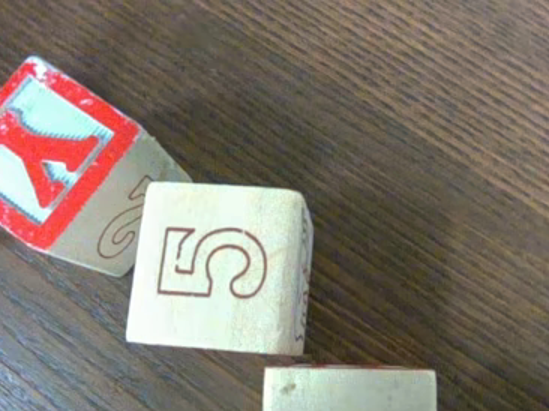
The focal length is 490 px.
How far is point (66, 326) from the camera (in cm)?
11.9
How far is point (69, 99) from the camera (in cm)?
9.6
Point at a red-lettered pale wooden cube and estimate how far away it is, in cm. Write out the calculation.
Pixel: (54, 162)
Endpoints: (21, 238), (110, 106)
Apparent size = sqrt((110 - 21)^2 + (238 - 106)^2) = 159 px
True size: about 3.0 cm
Distance = focal length * true size / apparent size = 490 * 3.0 / 159 = 9.2 cm
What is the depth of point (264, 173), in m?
0.125
